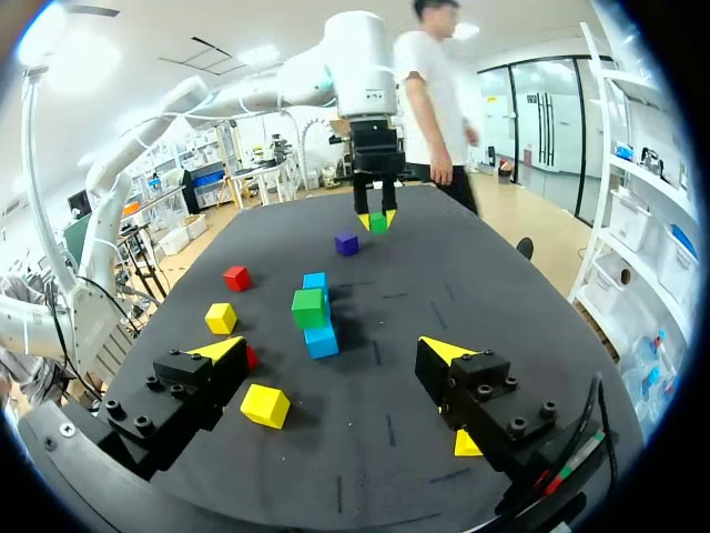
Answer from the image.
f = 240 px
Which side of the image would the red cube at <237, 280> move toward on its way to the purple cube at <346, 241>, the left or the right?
right
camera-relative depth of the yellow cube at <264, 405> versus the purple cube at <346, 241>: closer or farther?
closer
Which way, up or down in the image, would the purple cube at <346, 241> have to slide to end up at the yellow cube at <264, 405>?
down
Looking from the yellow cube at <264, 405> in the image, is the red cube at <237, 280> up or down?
up
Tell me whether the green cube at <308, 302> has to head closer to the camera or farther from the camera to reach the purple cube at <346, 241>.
farther
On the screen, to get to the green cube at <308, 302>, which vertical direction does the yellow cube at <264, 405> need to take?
up
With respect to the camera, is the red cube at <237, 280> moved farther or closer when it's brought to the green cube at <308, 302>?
closer
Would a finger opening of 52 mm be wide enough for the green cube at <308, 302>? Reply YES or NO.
YES.
